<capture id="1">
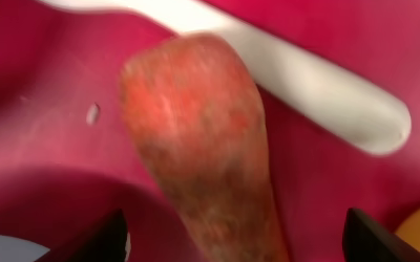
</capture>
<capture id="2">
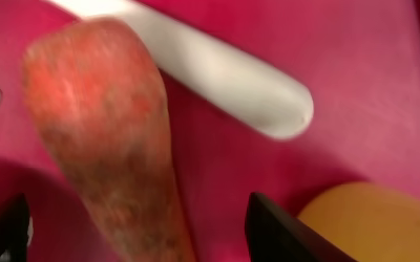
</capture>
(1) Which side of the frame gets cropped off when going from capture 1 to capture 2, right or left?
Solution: left
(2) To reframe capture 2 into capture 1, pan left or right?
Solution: left
